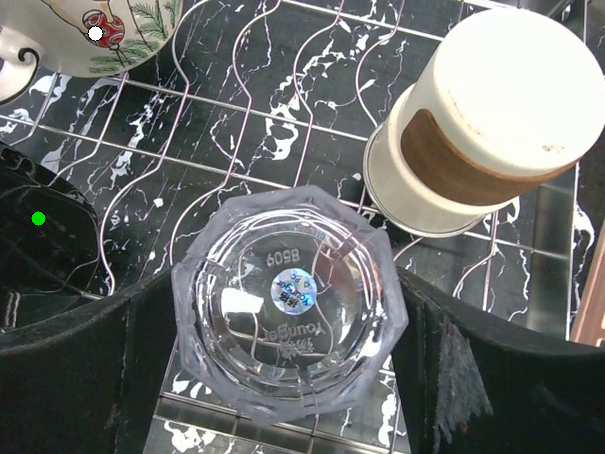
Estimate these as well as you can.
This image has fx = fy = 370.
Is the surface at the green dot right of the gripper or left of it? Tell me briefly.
Left, that's it.
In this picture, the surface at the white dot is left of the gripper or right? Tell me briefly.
Left, judging by the image.
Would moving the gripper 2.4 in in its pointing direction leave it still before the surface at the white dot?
Yes
